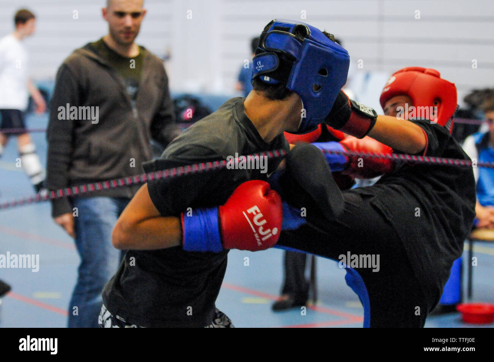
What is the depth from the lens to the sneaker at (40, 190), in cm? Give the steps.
Opposite edges: (38, 182), (43, 197)
True size across the view ≈ 15.3 cm
Size in the image = √((43 - 38)² + (197 - 182)²) = 16 px
Focal length ≈ 630 px
Depth = focal length · true size / size in the image = 630 · 15.3 / 16 = 602.4 cm
